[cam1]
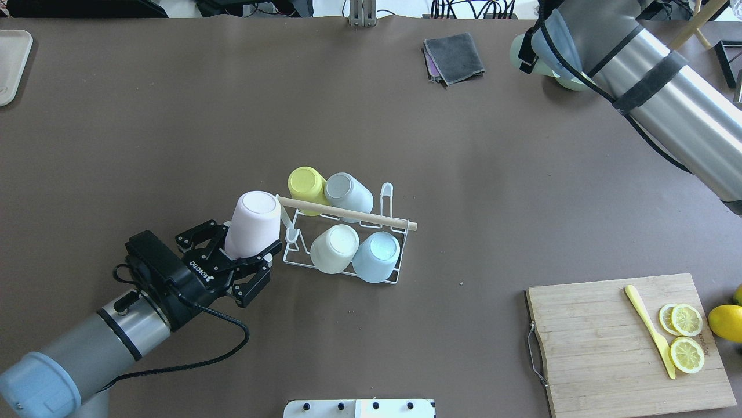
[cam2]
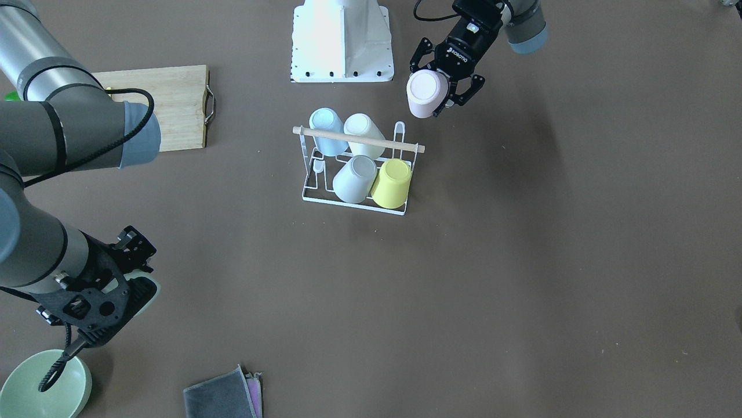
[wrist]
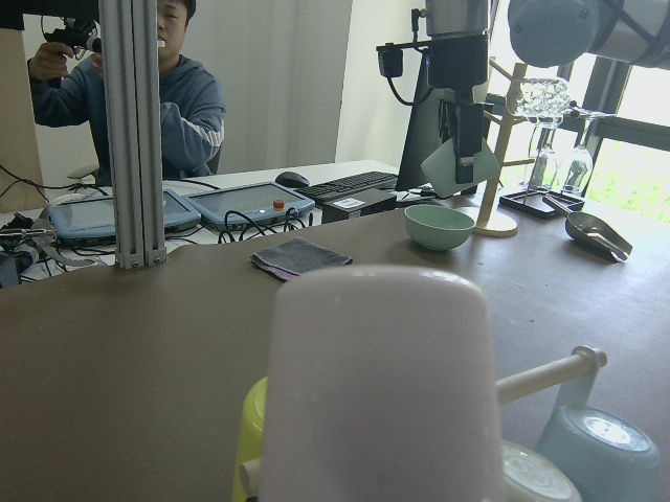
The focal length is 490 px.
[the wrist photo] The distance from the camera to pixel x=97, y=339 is 55.9 centimetres.
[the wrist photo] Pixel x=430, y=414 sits 10.1 centimetres from the camera.
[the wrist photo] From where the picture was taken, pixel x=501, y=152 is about 97.9 centimetres away.
